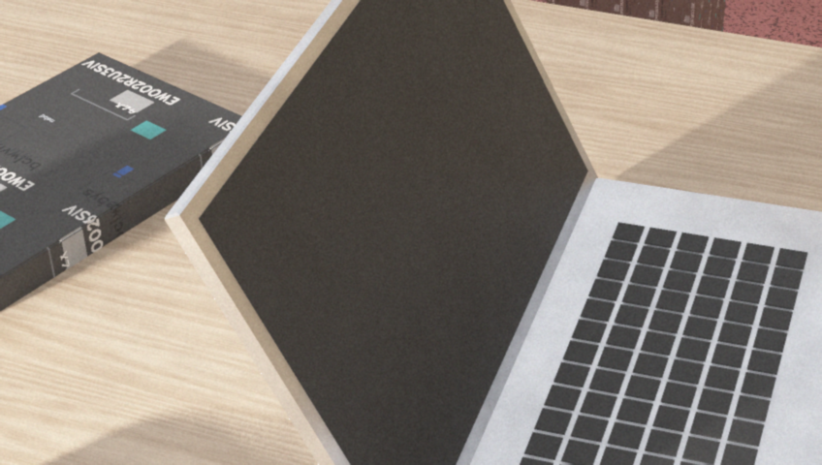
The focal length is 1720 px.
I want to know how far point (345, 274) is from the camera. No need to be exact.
Approximately 80 centimetres.

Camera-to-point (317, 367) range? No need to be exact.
Approximately 76 centimetres.

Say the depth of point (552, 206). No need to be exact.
Approximately 100 centimetres.

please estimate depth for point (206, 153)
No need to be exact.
Approximately 109 centimetres.

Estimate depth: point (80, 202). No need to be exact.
Approximately 104 centimetres.

